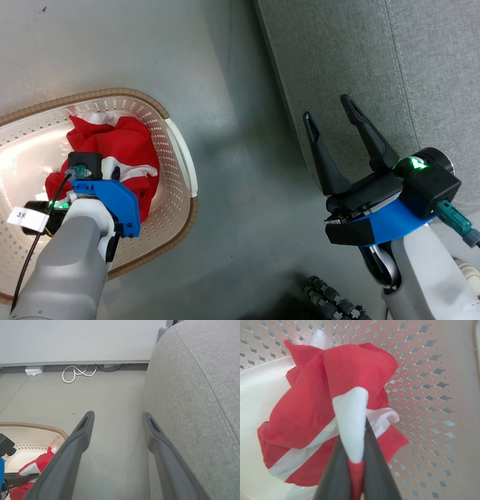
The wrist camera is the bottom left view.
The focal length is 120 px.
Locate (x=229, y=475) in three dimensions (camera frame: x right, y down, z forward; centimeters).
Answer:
(9.0, 5.4, 9.6)

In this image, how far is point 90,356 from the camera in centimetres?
62.5

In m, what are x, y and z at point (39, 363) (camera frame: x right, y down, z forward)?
(-0.443, -0.258, 0.652)

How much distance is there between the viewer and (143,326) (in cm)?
51.5

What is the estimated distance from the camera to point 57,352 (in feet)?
2.000

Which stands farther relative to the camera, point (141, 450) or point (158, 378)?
point (141, 450)

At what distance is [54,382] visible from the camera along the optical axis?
2.151 ft

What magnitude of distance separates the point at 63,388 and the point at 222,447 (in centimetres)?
66.6

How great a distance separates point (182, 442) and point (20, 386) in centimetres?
81.1

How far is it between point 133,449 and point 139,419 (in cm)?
12.9

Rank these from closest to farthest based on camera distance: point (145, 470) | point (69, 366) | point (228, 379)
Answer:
point (228, 379), point (145, 470), point (69, 366)

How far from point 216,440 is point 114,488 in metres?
0.341

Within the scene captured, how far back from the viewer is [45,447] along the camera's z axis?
39.5 cm

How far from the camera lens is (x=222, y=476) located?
99mm

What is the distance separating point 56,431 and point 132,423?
11.18 inches

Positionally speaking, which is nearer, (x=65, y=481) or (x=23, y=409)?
(x=65, y=481)

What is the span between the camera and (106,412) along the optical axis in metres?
0.533

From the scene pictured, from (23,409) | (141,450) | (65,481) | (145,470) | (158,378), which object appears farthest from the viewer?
(23,409)

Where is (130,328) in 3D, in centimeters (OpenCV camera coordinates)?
(4.5, -35.6, 52.4)

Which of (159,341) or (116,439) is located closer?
(159,341)

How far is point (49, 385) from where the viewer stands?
2.111 feet

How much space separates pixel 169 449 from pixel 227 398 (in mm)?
106

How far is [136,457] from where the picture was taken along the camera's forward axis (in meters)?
0.414
